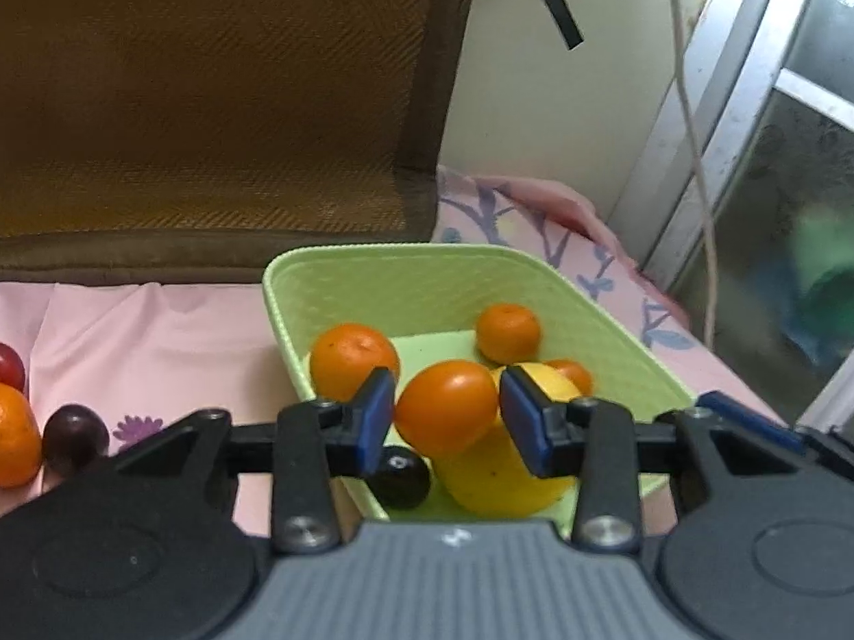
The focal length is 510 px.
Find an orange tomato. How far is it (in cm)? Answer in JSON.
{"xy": [447, 410], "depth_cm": 14.7}
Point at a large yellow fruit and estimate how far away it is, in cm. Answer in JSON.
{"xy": [499, 475], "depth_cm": 16.6}
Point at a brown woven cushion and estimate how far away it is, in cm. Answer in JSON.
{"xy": [197, 29], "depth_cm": 26.5}
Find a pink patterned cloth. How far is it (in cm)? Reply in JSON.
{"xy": [170, 331], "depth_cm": 23.0}
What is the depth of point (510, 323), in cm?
28.4
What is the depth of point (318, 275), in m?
0.250
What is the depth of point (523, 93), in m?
0.435
